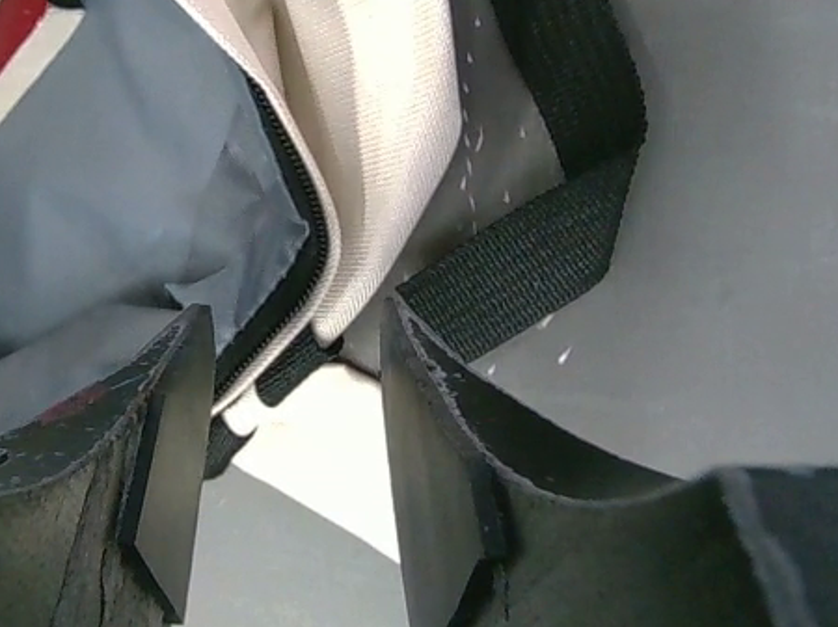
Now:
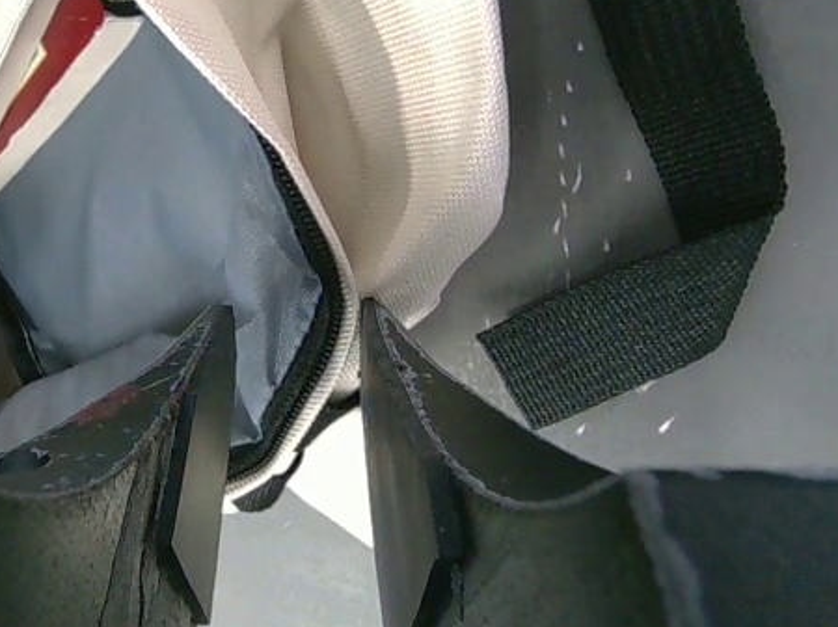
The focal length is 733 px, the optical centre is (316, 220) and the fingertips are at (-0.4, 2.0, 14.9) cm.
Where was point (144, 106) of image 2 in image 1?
[88, 99]
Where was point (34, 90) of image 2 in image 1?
out of view
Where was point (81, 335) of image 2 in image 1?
[15, 331]
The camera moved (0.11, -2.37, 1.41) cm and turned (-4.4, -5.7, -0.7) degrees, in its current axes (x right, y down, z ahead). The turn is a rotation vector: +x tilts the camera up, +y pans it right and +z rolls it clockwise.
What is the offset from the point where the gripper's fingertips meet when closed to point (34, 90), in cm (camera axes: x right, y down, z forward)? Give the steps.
Match in image 1: out of view, so can't triangulate
Depth ≈ 23.8 cm
Right of the camera = (x - centre x) · depth / focal length = (34 - 316) · 23.8 / 733 = -9.2 cm
Down from the camera = (y - centre y) · depth / focal length = (90 - 220) · 23.8 / 733 = -4.2 cm
From the fingertips = (right, down, depth) - fingertips = (-9.2, -4.2, 23.8) - (-0.4, 2.0, 14.9) = (-8.8, -6.2, 8.9) cm
Would the fingertips close on that exact spot? no
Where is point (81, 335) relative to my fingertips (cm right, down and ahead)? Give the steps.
Match in image 1: (15, 331)
Lens distortion: small
Corrected for the turn = (15, 331) rotated by (4.4, 5.7, 0.7) degrees = (98, 268)
Shift in y = 268 - 335 = -67 px
Pixels from centre = 268 - 220 = 48 px
Depth = (focal length · move down - pixels from centre · move ahead) / shift = (733 · (-2.37) - 48 · 1.41) / (-67) = (-1737.21 - 67.68) / (-67) = -1804.89 / (-67) = 26.9 cm
Right of the camera = (x - centre x) · depth / focal length = (81 - 316) · 26.9 / 733 = -8.6 cm
Down from the camera = (y - centre y) · depth / focal length = (335 - 220) · 26.9 / 733 = 4.2 cm
From the fingertips = (right, down, depth) - fingertips = (-8.6, 4.2, 26.9) - (-0.4, 2.0, 14.9) = (-8.2, 2.2, 12.0) cm
Would the fingertips close on that exact spot? no
